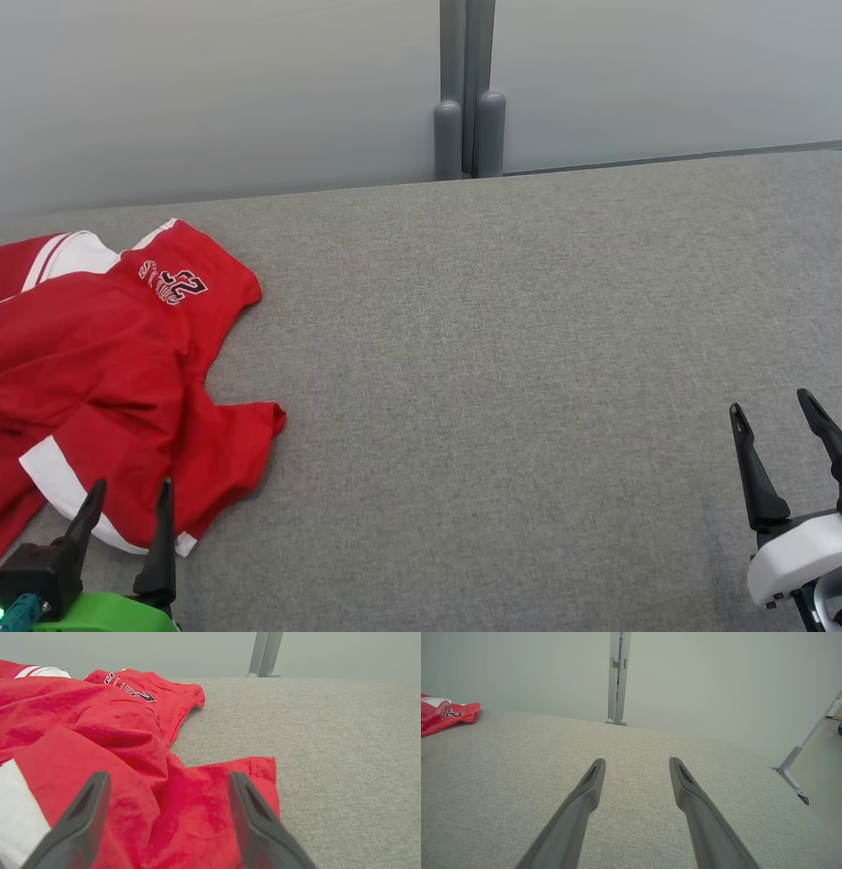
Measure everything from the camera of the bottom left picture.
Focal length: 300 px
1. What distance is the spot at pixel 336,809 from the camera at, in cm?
23 cm
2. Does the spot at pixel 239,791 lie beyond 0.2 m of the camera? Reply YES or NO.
NO
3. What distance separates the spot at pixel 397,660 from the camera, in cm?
91 cm
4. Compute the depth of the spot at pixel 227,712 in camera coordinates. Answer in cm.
33 cm
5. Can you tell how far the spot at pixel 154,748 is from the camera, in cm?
18 cm
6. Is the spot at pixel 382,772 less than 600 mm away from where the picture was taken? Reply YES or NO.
YES
